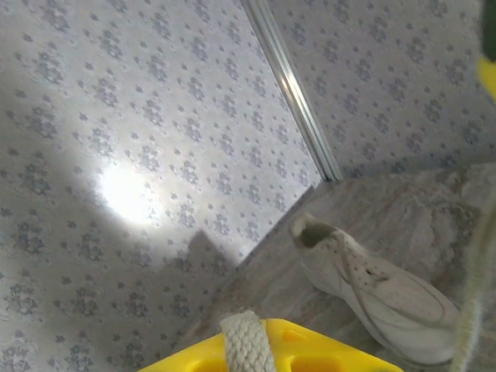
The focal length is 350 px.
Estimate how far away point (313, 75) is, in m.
0.839
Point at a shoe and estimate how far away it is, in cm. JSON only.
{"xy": [404, 311], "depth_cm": 36.6}
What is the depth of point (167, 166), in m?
0.653
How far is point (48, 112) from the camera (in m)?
0.521
